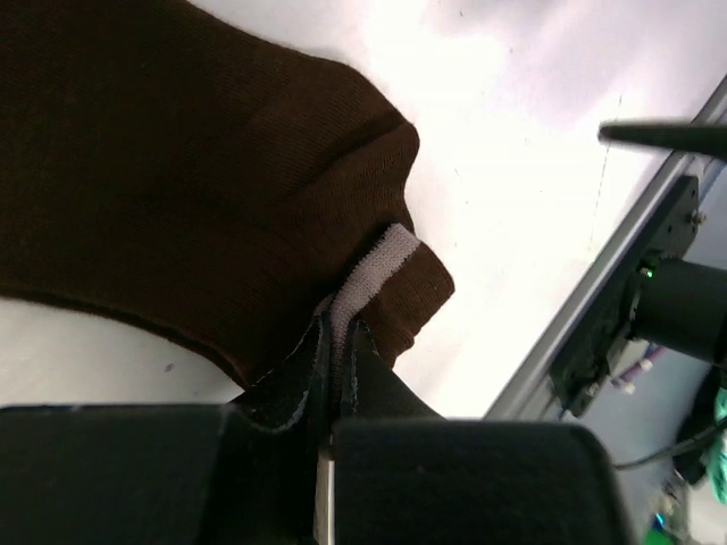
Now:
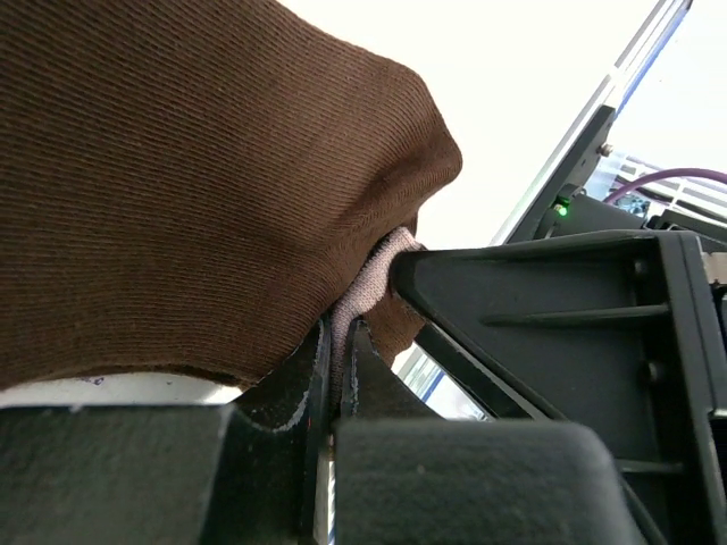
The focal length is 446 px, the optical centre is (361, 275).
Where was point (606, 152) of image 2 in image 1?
[698, 220]
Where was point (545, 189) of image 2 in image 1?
[627, 254]
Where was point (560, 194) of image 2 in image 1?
[644, 258]
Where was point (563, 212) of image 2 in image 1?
[650, 275]
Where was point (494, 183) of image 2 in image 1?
[552, 236]
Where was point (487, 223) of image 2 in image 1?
[555, 279]
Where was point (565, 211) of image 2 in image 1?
[651, 274]
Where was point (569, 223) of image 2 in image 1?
[657, 285]
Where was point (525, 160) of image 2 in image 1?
[587, 219]
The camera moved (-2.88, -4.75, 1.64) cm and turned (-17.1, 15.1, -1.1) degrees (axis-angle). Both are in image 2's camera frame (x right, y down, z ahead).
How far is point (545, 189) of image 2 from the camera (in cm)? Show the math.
Match in image 1: (627, 254)
Lens distortion: small
Without the rotation = (627, 254) rotated by (17.1, -15.1, 1.1) degrees = (497, 128)
Disparity in y = 128 - 189 = -61 px
Pixels from centre = 128 - 275 = -147 px
Depth = (focal length * move down - pixels from centre * move ahead) / disparity = (446 * (-4.75) - (-147) * 1.64) / (-61) = (-2118.5 - (-241.08)) / (-61) = -1877.42 / (-61) = 30.8 cm
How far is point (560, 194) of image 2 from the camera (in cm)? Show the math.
Match in image 1: (644, 258)
Lens distortion: small
Without the rotation = (644, 258) rotated by (17.1, -15.1, 1.1) degrees = (511, 133)
Disparity in y = 133 - 194 = -61 px
Pixels from centre = 133 - 275 = -142 px
Depth = (focal length * move down - pixels from centre * move ahead) / disparity = (446 * (-4.75) - (-142) * 1.64) / (-61) = (-2118.5 - (-232.88)) / (-61) = -1885.62 / (-61) = 30.9 cm
